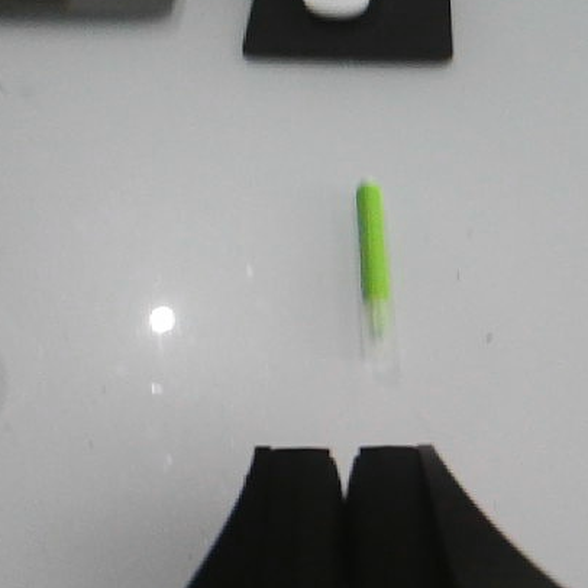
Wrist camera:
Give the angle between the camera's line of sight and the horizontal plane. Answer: 56 degrees
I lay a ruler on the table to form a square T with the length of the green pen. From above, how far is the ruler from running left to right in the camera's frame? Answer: 4 degrees
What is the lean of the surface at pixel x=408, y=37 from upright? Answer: 89 degrees
